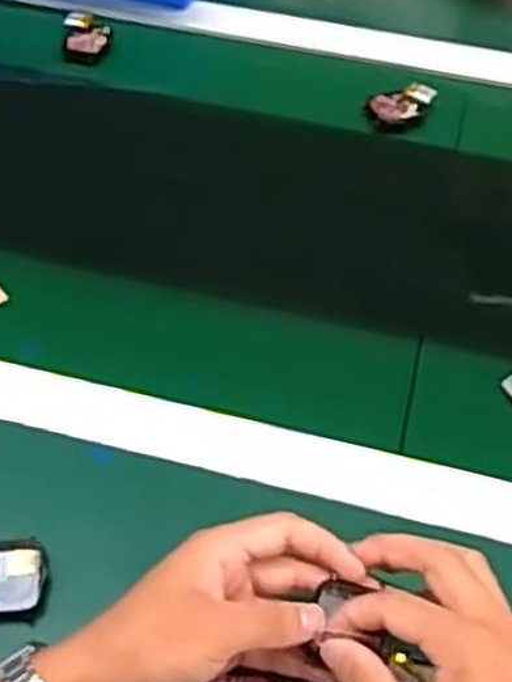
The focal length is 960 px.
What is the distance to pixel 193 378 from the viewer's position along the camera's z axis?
0.64 m

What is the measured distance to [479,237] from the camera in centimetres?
115.0

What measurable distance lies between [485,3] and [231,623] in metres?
0.69

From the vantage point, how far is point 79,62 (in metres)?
0.82

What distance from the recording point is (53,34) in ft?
2.69

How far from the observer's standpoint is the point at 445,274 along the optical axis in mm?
1173

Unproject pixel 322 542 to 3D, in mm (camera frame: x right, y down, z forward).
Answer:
(32, 96, 452)

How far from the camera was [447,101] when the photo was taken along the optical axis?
2.593 ft

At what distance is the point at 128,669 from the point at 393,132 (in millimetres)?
499

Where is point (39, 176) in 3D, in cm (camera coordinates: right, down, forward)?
(-27.7, -21.0, 123.3)

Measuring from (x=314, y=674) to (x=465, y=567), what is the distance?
9.5cm

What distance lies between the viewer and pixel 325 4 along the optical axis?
0.87m

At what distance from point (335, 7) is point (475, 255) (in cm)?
39.7

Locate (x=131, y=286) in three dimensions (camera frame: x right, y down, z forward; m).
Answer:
(-0.084, -0.036, 0.644)

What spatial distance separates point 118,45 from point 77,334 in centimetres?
30.6

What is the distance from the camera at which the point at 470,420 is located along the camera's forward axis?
597mm

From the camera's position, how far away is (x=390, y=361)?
0.61 m
